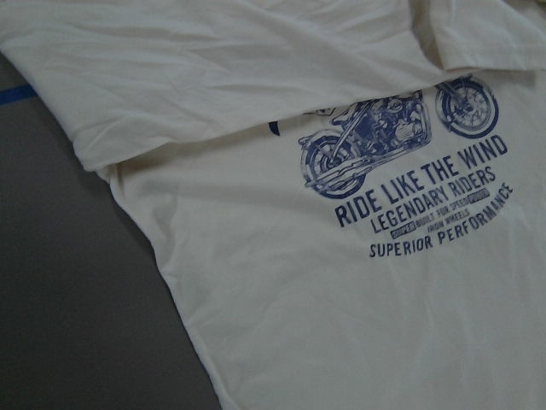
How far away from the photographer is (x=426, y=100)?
1.044ft

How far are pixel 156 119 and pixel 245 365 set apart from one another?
0.18 m

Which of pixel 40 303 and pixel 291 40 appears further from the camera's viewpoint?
pixel 291 40

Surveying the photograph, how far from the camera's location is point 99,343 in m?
0.27

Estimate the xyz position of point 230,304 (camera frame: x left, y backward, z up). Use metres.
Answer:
(0.030, -0.275, -0.067)

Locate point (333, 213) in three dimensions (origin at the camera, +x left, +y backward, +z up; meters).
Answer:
(-0.045, -0.298, -0.005)

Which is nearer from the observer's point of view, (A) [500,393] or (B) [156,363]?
(B) [156,363]

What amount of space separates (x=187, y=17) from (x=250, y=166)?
125 mm

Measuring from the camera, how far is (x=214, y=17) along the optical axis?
0.30 m

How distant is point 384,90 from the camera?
31.2cm

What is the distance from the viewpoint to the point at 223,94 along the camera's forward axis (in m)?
0.29

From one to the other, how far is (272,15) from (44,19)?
0.17 m

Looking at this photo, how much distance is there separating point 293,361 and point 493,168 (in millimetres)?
219

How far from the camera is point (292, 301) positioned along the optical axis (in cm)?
28.3

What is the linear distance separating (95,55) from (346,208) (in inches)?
8.36

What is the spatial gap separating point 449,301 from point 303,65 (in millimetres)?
211

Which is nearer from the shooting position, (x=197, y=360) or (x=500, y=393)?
(x=197, y=360)

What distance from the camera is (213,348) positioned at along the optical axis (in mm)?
274

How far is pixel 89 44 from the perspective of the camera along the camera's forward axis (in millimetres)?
282

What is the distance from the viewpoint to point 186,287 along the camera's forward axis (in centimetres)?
27.5

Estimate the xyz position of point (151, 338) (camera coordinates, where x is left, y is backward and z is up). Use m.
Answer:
(0.085, -0.276, -0.091)
